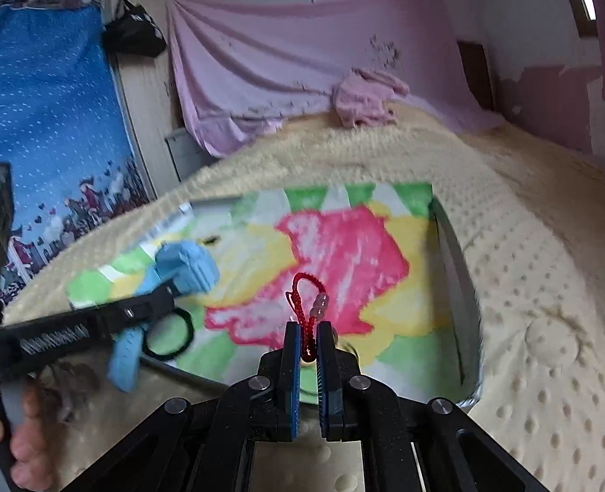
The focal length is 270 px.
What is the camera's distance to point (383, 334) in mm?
169

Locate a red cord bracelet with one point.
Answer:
(308, 303)

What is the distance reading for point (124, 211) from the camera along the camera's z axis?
96.6 centimetres

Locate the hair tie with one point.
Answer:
(170, 334)

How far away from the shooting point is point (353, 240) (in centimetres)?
27.3

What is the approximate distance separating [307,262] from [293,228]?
0.219 feet

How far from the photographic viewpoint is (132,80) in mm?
993

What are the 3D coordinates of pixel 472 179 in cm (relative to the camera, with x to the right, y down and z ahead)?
(28.4, -11.6, 37.9)

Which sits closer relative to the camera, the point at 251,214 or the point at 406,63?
the point at 251,214

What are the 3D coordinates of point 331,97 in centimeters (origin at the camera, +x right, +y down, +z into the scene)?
(13.6, -71.5, 115.1)

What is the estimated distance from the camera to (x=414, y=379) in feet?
0.44

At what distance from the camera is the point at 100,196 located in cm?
83.1

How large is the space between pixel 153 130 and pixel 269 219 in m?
1.30

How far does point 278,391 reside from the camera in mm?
72

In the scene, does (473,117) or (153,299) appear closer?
(153,299)

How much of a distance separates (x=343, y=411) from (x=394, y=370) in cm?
9.3

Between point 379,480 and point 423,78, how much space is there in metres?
1.65

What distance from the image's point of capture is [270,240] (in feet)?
0.99

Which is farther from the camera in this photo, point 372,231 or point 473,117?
point 473,117

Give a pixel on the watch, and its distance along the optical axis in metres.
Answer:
(187, 265), 0.181 metres
